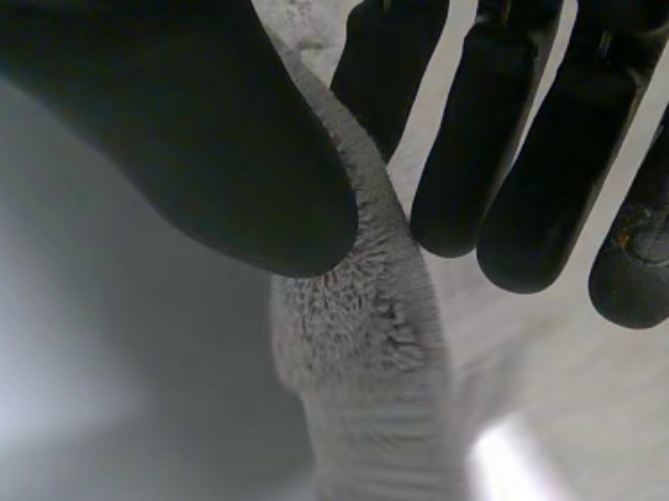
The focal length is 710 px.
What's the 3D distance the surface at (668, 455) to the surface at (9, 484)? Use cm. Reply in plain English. Straight-line distance, the surface at (668, 455) to the surface at (9, 484): 50.0 centimeters.
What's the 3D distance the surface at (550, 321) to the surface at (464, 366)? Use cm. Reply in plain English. Straight-line distance, the surface at (550, 321) to the surface at (464, 366): 9.0 centimeters.
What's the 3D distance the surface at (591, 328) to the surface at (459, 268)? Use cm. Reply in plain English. Straight-line distance, the surface at (591, 328) to the surface at (459, 268): 13.2 centimeters.
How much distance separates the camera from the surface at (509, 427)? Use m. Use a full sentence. The distance from the camera to the surface at (509, 427) is 0.605 meters.
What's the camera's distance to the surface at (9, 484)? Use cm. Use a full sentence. The surface at (9, 484) appears at a camera distance of 23.7 centimeters.
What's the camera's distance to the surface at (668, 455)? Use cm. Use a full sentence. From where the picture was taken, the surface at (668, 455) is about 54.5 centimeters away.
